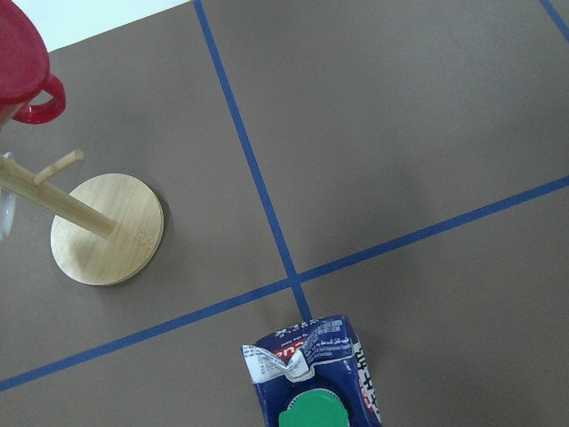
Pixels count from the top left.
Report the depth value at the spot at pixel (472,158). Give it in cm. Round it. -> 45 centimeters
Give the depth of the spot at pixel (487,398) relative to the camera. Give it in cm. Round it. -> 38 centimeters
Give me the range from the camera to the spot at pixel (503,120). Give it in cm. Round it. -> 46 centimeters
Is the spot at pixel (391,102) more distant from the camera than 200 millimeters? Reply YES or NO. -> YES
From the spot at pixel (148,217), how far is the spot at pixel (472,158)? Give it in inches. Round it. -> 14 inches
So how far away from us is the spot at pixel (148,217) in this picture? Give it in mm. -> 455 millimeters
